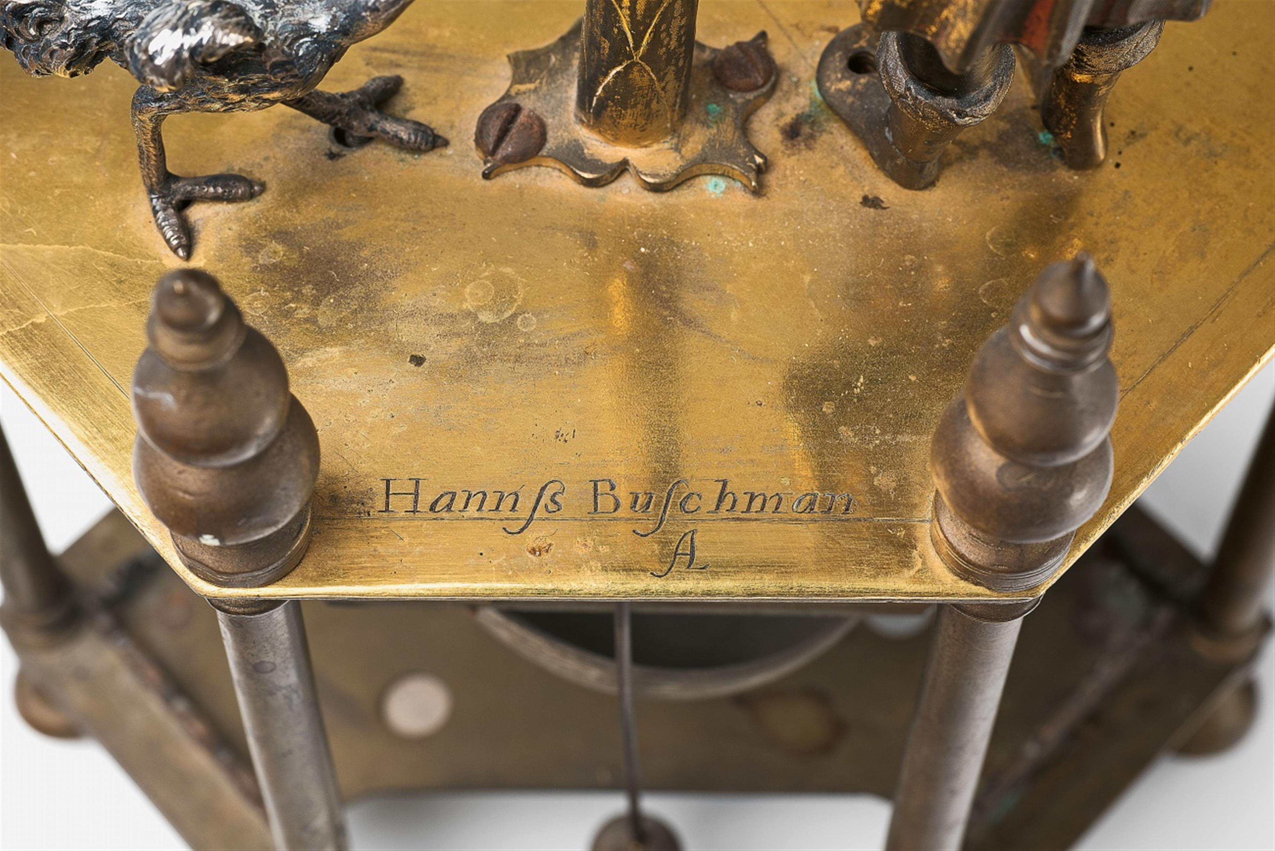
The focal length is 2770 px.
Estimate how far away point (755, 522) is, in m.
0.226
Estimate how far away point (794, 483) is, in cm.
22.7
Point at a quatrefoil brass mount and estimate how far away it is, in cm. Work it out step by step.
Pixel: (630, 102)
Endpoints: (480, 117), (773, 89)
Span in pixels = √((773 − 480)² + (117 − 89)²) = 294 px
Physical span ≈ 2.6 cm
Distance = focal length × physical span / span in pixels = 2770 × 2.6 / 294 = 24.5 cm
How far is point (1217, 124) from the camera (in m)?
0.249
